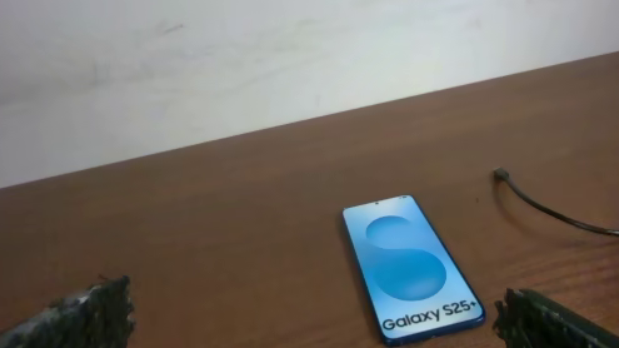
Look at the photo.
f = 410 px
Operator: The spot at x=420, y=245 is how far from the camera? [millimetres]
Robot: 348
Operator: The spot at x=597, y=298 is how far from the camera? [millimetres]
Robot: 283
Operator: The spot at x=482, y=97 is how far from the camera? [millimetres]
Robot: 612
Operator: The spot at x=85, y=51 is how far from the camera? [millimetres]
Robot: 540
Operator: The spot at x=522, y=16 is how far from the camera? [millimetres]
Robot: 625
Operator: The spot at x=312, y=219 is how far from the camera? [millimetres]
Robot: 418
